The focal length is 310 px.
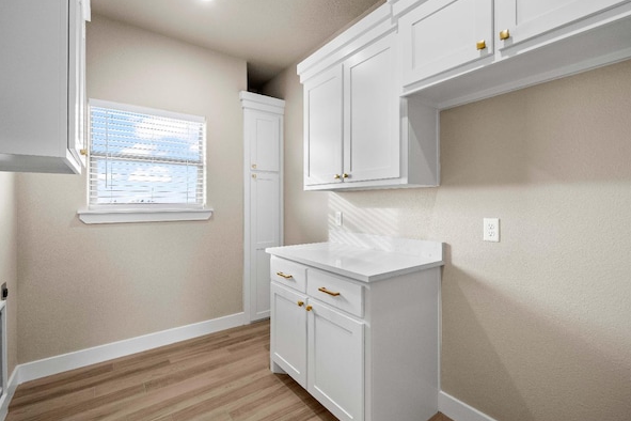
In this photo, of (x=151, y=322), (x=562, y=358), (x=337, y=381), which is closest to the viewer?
(x=562, y=358)

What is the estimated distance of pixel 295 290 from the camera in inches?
82.2

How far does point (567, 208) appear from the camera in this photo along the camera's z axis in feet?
4.54

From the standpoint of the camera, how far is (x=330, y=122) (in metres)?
2.21

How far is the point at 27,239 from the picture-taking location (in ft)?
7.70

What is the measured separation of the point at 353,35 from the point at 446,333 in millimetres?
1959

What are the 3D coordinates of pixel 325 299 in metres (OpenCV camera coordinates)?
(0.06, 0.52, 1.82)

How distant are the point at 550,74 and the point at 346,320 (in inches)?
60.9

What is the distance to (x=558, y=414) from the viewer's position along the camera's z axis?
1426mm

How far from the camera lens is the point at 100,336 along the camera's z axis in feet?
8.63

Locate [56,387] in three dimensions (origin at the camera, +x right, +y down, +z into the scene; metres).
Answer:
(-1.86, 1.27, 2.28)

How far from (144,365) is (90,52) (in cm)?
258

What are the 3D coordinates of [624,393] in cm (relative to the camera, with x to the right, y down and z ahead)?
(126, 75, 124)

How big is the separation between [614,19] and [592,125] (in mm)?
497

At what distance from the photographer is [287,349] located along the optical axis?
2.18 m

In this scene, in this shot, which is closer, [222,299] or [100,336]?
[100,336]

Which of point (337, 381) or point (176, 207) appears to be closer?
point (337, 381)

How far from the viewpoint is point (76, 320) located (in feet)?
8.30

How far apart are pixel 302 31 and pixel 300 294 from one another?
2.28m

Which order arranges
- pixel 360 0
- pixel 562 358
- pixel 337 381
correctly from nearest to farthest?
1. pixel 562 358
2. pixel 337 381
3. pixel 360 0

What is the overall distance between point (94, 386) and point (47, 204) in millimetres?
1391

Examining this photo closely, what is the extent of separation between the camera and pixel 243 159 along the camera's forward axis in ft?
10.9

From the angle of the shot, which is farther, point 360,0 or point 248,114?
point 248,114
